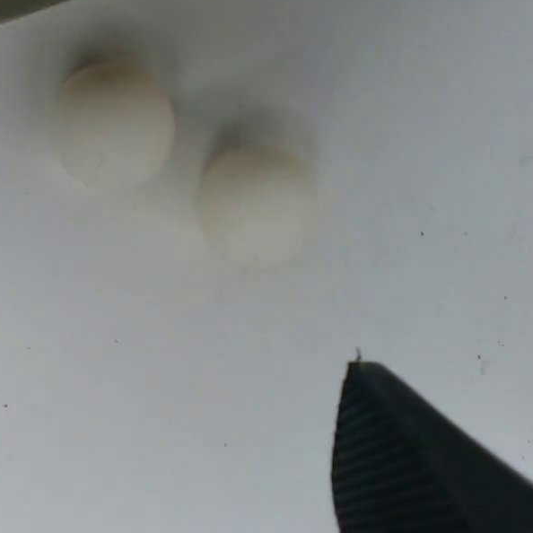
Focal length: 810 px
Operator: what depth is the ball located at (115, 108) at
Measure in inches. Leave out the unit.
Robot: 9.4
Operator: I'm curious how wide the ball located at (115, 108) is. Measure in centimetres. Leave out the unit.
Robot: 3.6
